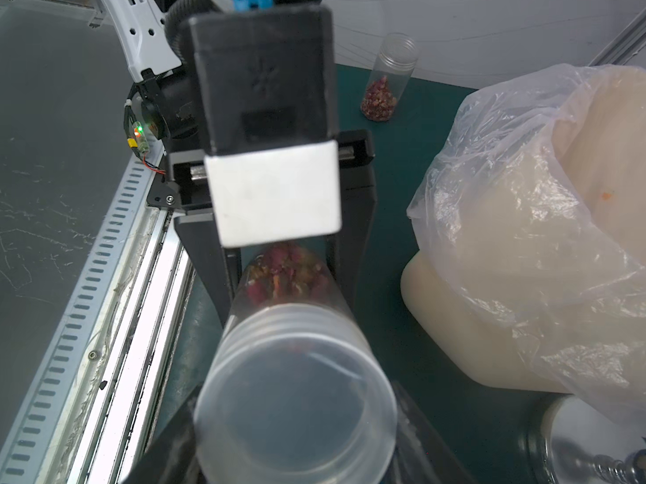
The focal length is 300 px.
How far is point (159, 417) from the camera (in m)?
0.334
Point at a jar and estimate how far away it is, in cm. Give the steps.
Position in the image: (396, 59)
Edge pixels: (371, 71), (406, 84)
Apparent size = √((406 − 371)² + (84 − 71)²) = 37 px
Actual size ≈ 6.4 cm
Depth = focal length × actual size / apparent size = 300 × 6.4 / 37 = 51.9 cm
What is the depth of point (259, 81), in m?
0.067
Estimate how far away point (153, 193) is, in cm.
44.3
